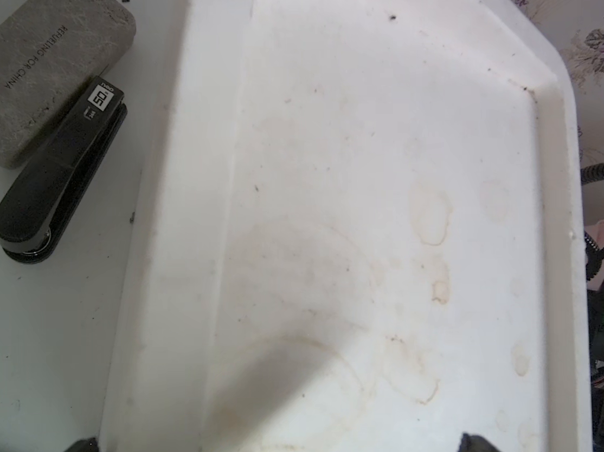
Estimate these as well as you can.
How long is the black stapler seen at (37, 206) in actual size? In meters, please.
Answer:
Estimated 0.148 m.
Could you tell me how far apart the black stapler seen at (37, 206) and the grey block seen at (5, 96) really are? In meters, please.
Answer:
About 0.091 m, straight-line.
